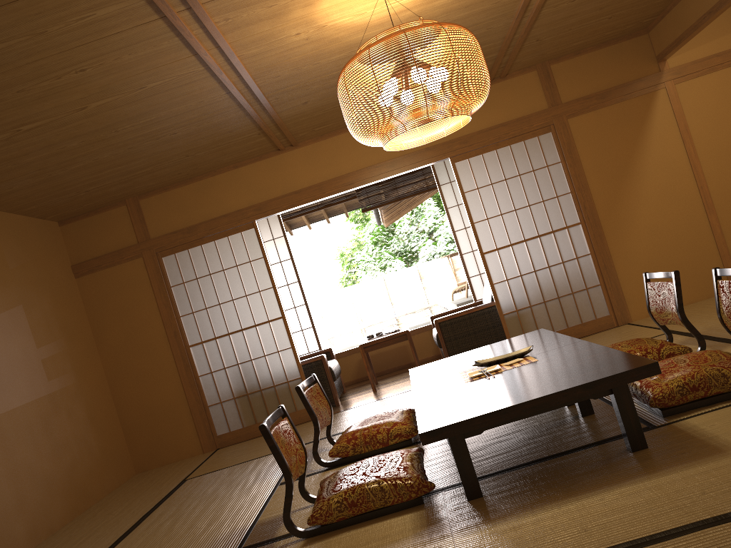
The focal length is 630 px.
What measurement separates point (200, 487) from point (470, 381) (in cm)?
230

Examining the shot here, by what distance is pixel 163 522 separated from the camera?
388cm

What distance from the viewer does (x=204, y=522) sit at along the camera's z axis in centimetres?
360

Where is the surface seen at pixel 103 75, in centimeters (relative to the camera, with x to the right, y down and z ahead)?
(-140, -113, 338)

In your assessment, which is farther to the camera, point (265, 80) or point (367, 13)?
point (265, 80)

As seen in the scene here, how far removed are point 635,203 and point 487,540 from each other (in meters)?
4.37

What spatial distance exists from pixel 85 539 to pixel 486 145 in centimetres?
449

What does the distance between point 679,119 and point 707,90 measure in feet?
1.19

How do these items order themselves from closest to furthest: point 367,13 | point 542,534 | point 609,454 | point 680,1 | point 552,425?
point 542,534 → point 609,454 → point 552,425 → point 367,13 → point 680,1

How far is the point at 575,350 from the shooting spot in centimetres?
328

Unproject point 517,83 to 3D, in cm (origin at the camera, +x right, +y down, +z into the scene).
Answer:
(139, -186, 579)

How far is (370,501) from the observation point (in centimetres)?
278

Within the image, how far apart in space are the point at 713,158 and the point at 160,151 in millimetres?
4798

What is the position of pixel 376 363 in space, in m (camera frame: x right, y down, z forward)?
(0.13, 0.92, 7.54)

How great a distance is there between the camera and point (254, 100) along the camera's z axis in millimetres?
4458

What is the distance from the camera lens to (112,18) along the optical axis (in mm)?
2868

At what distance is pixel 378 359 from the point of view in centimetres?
754

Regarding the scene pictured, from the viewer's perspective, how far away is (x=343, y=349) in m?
8.23

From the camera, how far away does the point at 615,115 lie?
18.9ft

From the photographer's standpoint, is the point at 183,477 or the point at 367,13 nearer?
the point at 367,13

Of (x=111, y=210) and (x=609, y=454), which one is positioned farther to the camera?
(x=111, y=210)

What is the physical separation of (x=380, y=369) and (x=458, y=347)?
1.60 meters

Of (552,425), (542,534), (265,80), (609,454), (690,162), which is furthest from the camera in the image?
(690,162)
